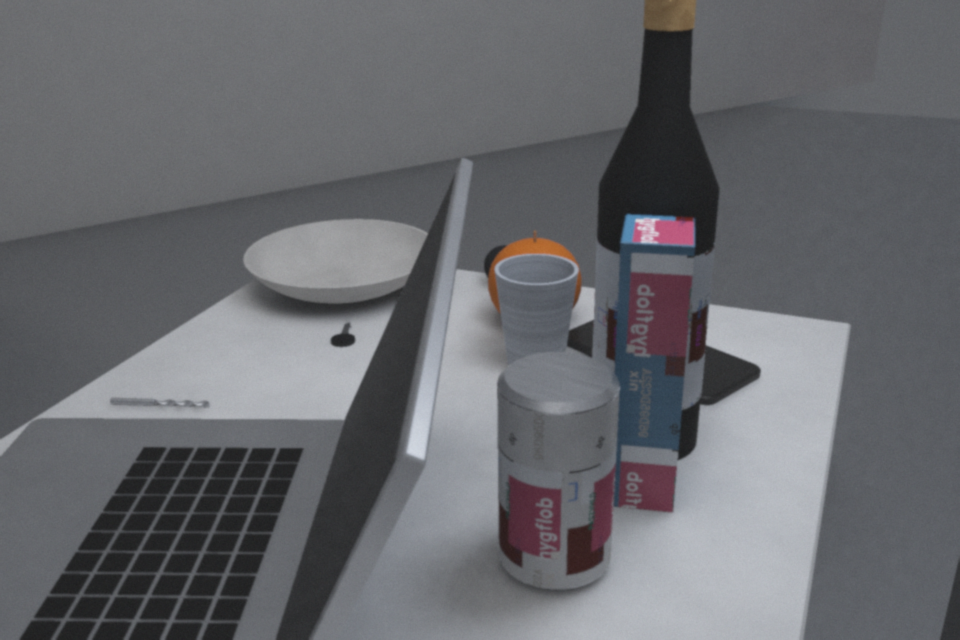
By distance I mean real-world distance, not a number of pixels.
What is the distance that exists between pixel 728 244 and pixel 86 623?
2.860 metres

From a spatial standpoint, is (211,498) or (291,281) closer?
(211,498)

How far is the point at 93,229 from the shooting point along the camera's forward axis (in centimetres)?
339.5

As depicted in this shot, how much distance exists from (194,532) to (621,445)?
264 millimetres

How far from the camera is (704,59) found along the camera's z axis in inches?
185.60

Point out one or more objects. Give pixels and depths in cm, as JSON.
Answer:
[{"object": "box", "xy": [651, 357], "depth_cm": 57.5}]

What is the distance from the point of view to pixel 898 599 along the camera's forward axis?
5.352 feet

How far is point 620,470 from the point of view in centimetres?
61.2

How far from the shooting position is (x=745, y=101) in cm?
496.5

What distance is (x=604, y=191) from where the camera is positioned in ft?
2.010

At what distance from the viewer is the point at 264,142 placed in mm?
3668

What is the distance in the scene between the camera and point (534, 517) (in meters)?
0.531

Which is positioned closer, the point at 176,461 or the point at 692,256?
the point at 692,256

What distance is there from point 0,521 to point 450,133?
3610mm

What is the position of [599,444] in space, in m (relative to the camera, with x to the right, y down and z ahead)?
(0.063, 0.066, 0.516)

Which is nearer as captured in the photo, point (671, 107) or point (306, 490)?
point (671, 107)

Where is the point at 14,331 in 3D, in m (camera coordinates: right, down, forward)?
(-1.260, 0.031, 2.646)

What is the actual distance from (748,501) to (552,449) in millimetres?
185
